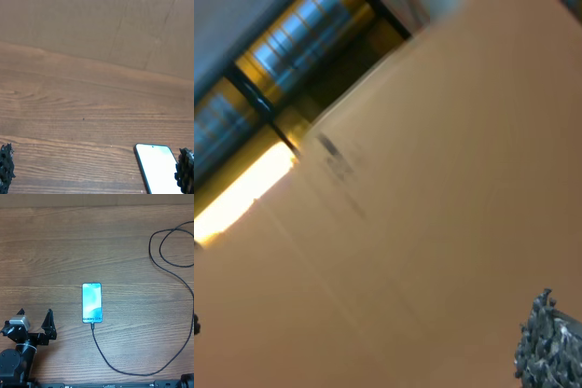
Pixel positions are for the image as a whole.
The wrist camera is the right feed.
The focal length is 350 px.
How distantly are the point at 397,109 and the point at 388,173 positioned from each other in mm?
153

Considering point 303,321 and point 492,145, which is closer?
point 492,145

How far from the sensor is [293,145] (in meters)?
2.901

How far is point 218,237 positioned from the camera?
0.921 m

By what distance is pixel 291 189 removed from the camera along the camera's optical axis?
2.901 feet

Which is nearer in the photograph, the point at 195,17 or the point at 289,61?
the point at 195,17

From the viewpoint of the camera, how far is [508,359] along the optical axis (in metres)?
0.827

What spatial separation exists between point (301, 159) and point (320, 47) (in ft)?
7.447

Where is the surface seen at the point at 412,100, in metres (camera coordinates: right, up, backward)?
(0.056, 0.221, -0.835)

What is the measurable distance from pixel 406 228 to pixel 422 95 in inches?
12.45

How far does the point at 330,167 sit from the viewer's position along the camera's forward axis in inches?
34.15

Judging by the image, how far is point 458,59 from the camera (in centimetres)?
81.8

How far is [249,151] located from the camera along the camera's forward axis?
2950 millimetres

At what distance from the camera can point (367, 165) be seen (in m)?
0.854

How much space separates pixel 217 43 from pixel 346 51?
101.4cm

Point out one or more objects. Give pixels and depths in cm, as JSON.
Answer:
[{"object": "cardboard wall", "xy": [469, 183], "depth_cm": 82.3}]

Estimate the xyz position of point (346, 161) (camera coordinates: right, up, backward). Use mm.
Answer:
(-104, 79, -861)
